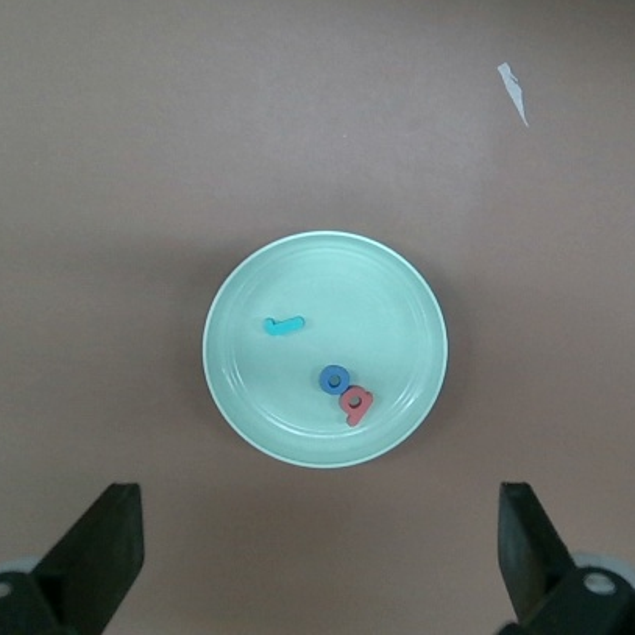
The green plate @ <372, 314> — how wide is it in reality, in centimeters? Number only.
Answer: 19.7
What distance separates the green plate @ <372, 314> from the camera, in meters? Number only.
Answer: 0.510
